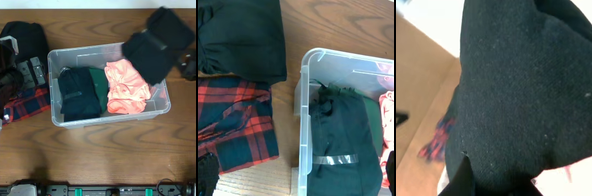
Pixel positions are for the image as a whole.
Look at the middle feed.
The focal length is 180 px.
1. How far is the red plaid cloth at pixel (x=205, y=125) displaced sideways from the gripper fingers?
Should be 153 millimetres left.
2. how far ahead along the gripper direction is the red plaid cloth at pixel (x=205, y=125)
168 millimetres forward.
